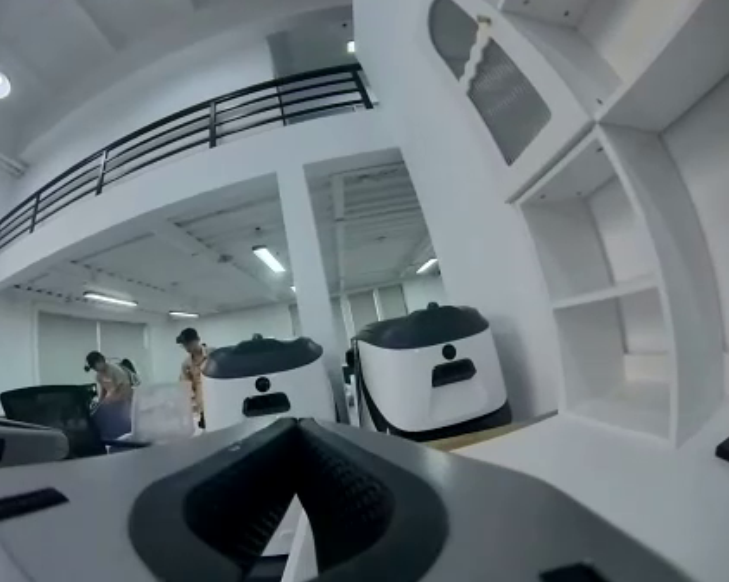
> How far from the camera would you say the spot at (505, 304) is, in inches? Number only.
44.5
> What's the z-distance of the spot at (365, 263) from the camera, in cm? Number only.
542.4
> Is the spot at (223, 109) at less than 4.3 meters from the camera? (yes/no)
Yes
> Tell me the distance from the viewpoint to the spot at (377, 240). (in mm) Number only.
4494
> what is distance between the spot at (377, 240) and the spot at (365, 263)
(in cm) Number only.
99.5
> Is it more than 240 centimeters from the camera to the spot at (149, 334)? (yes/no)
Yes
